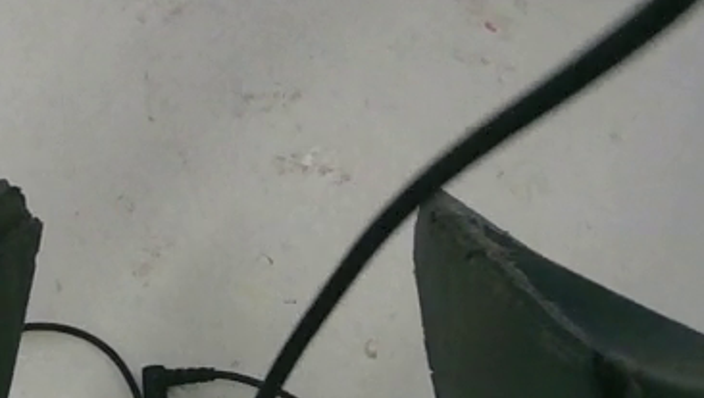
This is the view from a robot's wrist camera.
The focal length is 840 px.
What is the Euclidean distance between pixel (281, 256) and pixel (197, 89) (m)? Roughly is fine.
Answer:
It's about 0.07 m.
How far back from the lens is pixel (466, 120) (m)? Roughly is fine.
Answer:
Estimated at 0.34 m.
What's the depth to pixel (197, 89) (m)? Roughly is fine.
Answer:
Depth: 0.31 m.
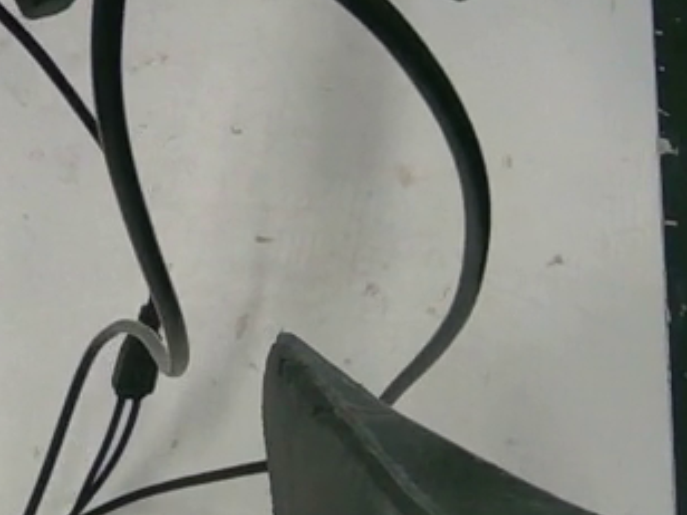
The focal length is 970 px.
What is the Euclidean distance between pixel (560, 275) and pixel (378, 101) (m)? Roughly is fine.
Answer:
It's about 0.11 m.
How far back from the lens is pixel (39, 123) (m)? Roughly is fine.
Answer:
Estimated at 0.47 m.
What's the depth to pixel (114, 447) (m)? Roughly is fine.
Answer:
Depth: 0.38 m.
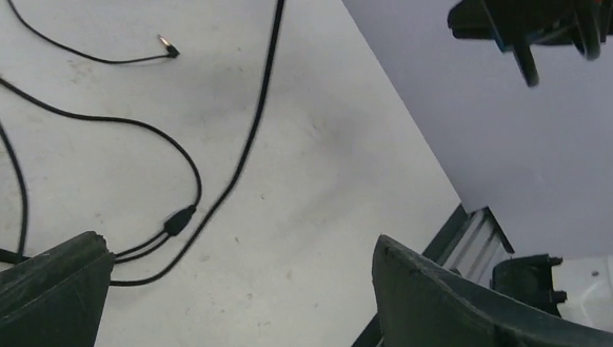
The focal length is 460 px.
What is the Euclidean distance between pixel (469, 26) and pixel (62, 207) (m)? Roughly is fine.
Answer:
It's about 0.32 m.
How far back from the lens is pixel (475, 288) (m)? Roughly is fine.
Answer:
Estimated at 0.10 m.
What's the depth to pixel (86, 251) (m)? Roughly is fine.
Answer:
Depth: 0.12 m.
